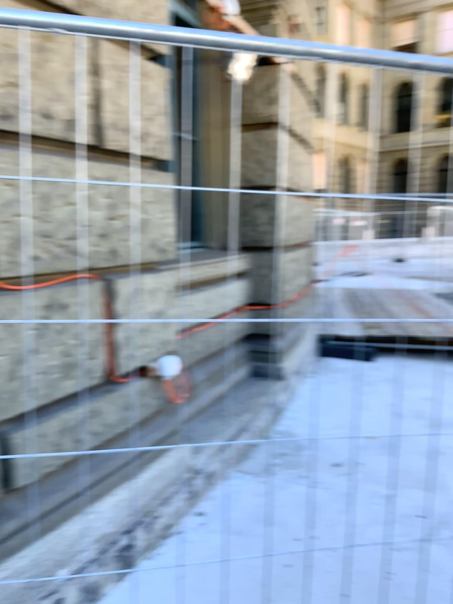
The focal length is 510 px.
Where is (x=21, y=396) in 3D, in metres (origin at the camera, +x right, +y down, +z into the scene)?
(-0.77, 0.36, 1.89)

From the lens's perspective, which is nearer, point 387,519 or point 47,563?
point 47,563

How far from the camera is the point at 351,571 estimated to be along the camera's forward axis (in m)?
2.44

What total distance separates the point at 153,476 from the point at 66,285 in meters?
1.13

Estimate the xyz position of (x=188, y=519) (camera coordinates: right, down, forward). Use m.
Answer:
(-0.21, 1.18, 2.73)

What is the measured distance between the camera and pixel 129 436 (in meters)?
2.50

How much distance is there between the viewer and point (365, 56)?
1.23m

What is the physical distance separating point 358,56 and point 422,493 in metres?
2.78

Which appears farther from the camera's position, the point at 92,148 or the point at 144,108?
the point at 144,108

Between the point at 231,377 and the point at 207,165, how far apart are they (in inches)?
70.1

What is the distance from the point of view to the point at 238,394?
157 inches

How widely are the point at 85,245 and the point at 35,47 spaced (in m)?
0.76

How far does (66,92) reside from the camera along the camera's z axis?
1.99 m

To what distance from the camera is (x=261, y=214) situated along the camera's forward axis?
14.9ft

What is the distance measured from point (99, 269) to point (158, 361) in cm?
68

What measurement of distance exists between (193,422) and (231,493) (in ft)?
1.70

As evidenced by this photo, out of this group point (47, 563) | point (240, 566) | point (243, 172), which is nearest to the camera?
point (47, 563)

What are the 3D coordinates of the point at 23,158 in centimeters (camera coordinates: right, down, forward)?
(-74, -52, 185)

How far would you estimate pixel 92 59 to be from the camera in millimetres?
2137

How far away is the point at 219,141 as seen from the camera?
4.25 metres

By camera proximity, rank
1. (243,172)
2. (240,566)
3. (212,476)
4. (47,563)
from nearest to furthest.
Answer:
(47,563) < (240,566) < (212,476) < (243,172)

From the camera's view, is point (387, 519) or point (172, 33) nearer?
point (172, 33)

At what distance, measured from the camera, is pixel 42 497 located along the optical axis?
6.64 feet
